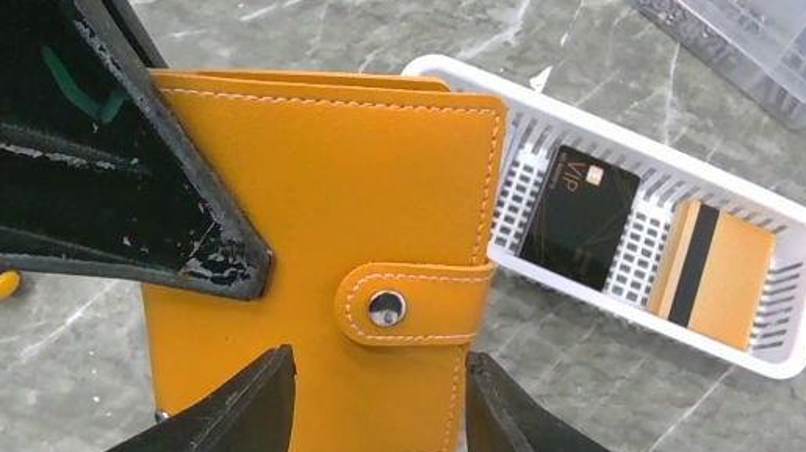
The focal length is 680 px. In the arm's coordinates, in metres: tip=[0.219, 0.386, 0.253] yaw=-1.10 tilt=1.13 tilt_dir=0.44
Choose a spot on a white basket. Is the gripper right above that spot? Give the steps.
White basket: pixel (546, 125)
Where the gripper would land: (372, 380)
Gap right in the image ≈ 0.106 m
Gap up in the image ≈ 0.175 m
Image right, in the arm's axes = (cos(yaw), sin(yaw)) = (cos(-1.10), sin(-1.10)) = (0.454, -0.891)
Image up, in the arm's axes = (-sin(yaw), cos(yaw)) = (0.891, 0.454)
Move = gap right × image right + gap up × image up = 0.106 × (0.454, -0.891) + 0.175 × (0.891, 0.454) = (0.204, -0.015) m
Goal = tip + move = (0.219, 0.386) + (0.204, -0.015) = (0.423, 0.371) m
Length of the move = √(0.204² + (-0.015)²) = 0.205 m
Lined up (within 0.02 m)? 0.205 ≥ 0.02, so no
